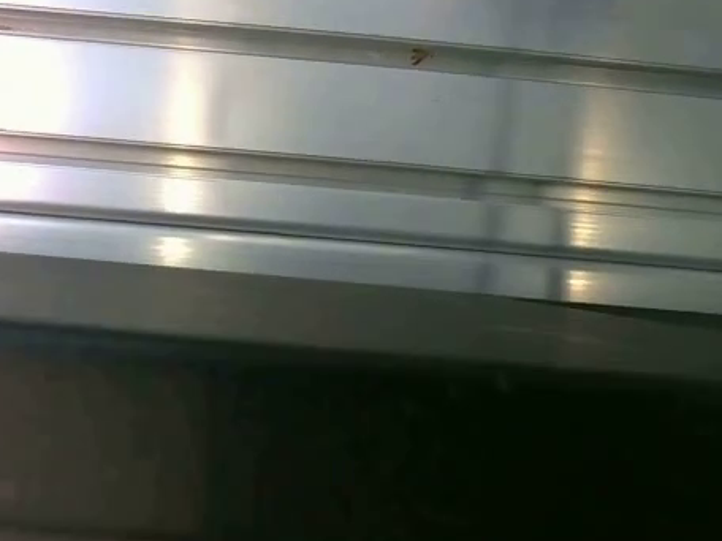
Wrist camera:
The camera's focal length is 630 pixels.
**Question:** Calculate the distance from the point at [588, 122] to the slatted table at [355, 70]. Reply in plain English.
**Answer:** About 7.9 cm apart.

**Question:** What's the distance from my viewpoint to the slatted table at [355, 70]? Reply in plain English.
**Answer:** Somewhere near 20.5 cm.

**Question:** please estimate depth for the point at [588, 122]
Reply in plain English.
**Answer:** 20.8 cm, roughly.

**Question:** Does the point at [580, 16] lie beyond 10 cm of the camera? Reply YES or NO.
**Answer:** YES

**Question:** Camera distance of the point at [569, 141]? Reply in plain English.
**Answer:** I'd estimate 20.8 cm.

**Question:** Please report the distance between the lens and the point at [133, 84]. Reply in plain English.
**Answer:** It's 20.0 cm away.

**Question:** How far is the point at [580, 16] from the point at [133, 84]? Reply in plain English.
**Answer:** Around 14.8 cm.

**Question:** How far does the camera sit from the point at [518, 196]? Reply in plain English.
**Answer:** The point at [518, 196] sits about 21.1 cm away.

